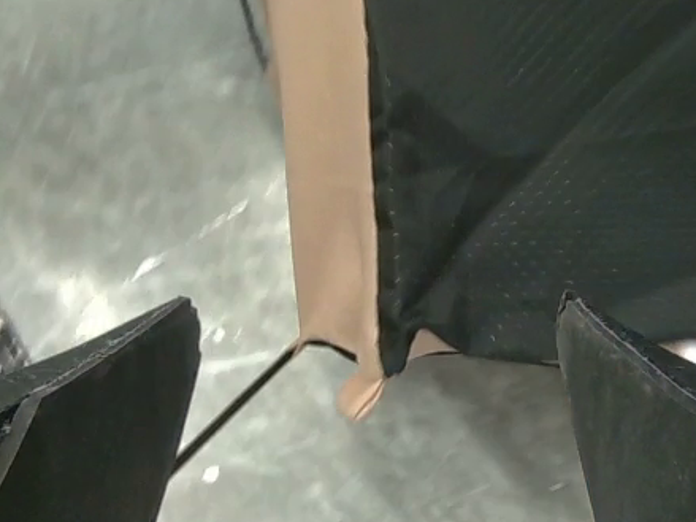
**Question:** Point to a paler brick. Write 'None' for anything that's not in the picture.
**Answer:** None

**Question:** Need the left-right offset of the thin black pole at (237, 406) wrt the fingertips. A rough figure will do. Don't use digits. Write 'None' for anything that's not in the picture.
**Answer:** One hundred twenty-two millimetres left.

